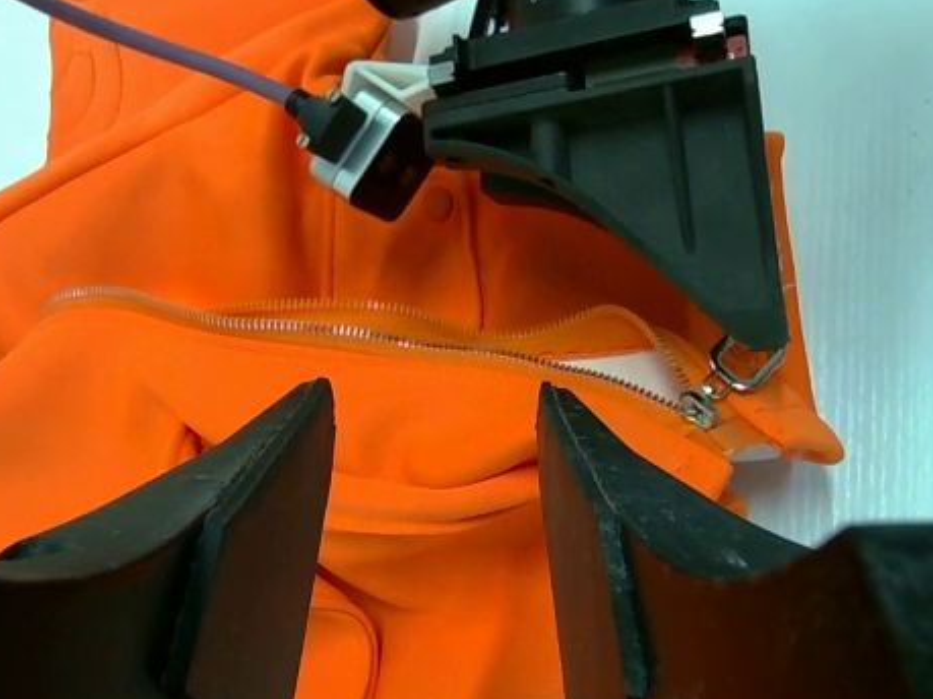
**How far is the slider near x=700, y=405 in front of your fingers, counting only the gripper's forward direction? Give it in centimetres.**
Still 4 cm.

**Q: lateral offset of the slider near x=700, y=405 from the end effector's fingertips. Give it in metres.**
That's 0.07 m right.

